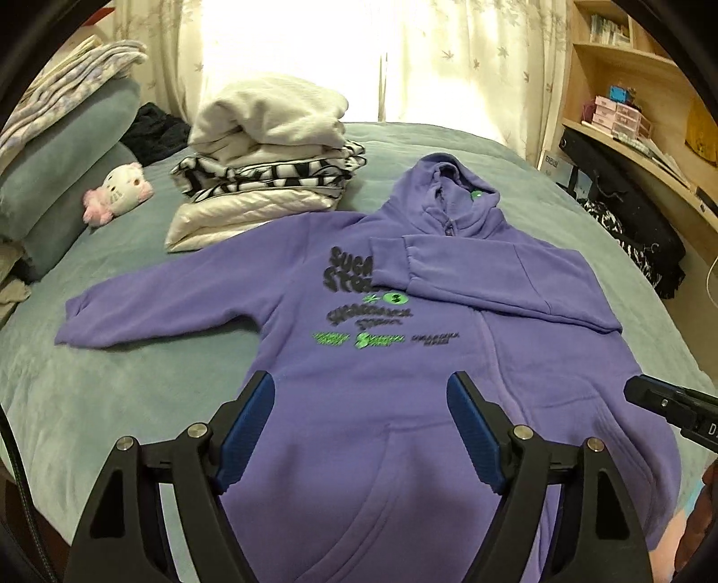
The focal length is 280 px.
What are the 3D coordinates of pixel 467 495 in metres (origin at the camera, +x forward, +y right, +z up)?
(0.151, 0.078, -0.135)

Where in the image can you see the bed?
(90, 395)

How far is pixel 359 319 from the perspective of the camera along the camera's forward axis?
0.961 ft

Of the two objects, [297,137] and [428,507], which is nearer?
[428,507]

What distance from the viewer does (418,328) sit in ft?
0.936

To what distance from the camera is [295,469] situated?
17.6cm

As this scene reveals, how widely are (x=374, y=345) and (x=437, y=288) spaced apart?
11.2 centimetres

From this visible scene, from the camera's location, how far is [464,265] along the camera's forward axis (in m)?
0.362

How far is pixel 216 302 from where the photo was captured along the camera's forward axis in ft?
0.959

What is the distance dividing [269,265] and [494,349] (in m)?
0.291

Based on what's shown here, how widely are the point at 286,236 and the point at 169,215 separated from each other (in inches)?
13.72

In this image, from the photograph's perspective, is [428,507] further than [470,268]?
No

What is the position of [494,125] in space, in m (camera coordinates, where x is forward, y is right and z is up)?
(1.040, 0.676, 0.890)

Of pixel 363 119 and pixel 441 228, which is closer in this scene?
pixel 441 228

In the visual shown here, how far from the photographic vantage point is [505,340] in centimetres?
27.6

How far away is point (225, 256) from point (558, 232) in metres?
0.647

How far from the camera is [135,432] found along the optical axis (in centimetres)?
18.1

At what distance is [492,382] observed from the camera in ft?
0.768
